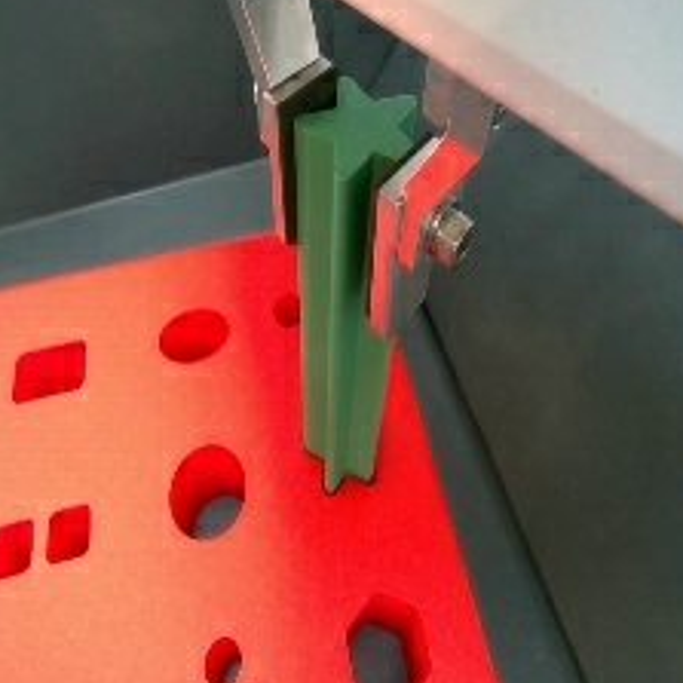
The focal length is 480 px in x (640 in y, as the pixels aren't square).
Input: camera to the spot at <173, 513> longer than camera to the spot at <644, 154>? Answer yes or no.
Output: Yes
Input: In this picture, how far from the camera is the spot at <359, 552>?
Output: Estimated at 213 mm.
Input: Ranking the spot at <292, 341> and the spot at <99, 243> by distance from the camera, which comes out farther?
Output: That would be the spot at <99, 243>.
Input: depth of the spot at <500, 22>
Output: The depth is 71 mm.
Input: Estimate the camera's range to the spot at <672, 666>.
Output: It's about 214 mm away.
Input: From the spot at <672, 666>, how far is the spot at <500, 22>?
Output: I'd say 237 mm.
